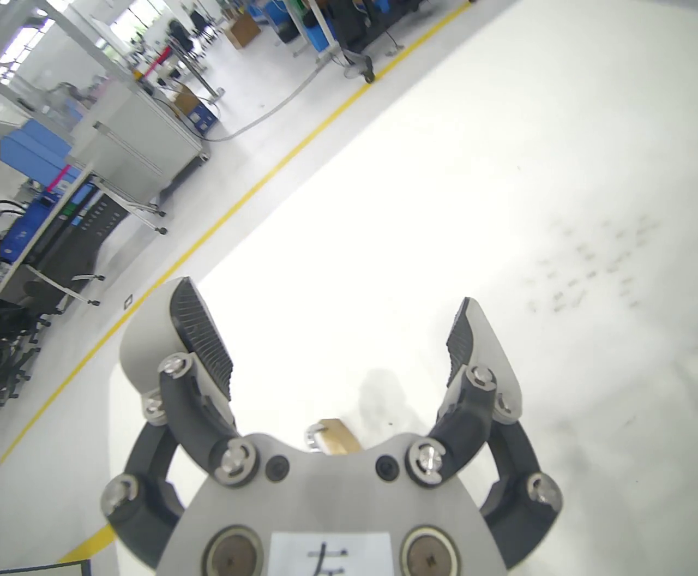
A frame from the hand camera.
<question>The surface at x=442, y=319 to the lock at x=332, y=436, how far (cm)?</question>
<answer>13.4 cm</answer>
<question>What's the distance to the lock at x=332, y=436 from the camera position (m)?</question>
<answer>0.205 m</answer>
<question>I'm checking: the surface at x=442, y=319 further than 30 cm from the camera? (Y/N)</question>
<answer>N</answer>
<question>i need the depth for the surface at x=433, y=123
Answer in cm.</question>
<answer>33.4 cm</answer>
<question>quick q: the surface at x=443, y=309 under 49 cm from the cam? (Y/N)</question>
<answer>Y</answer>
